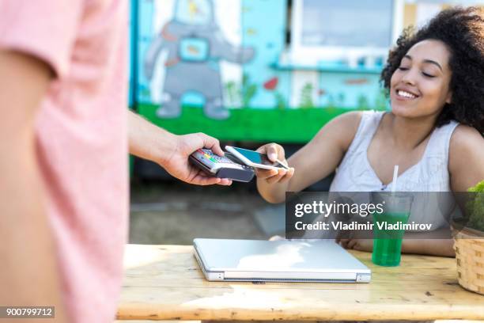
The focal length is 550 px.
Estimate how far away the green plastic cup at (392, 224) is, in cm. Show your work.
Opposite edges: (392, 191), (392, 266)
True span: about 22.5 cm
Apparent span = 266 - 191 = 75 px
Distance = focal length * true span / apparent span = 550 * 22.5 / 75 = 165.0 cm
